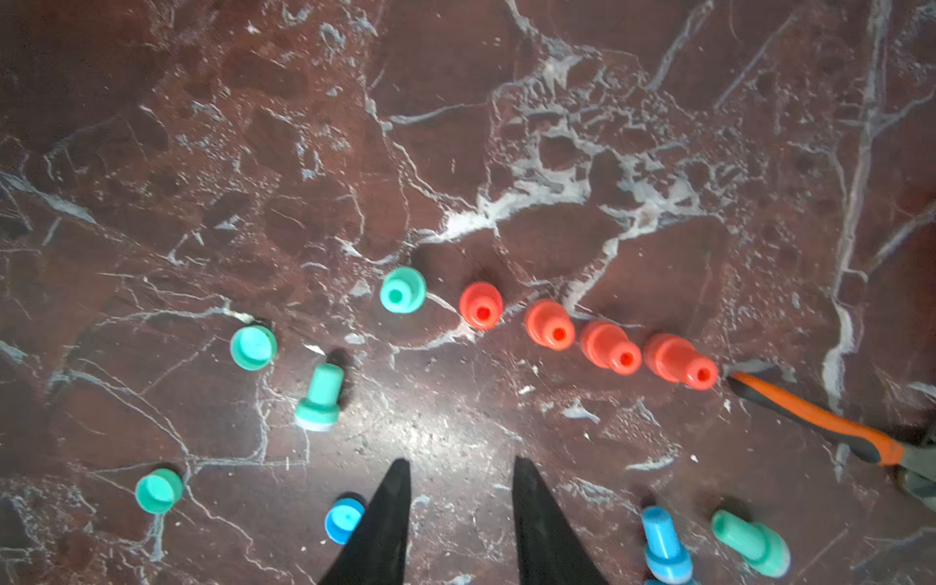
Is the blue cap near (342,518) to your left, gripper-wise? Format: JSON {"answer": true}
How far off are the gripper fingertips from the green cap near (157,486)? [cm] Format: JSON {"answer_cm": 26.3}
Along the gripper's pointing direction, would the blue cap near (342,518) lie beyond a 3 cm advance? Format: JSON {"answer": true}
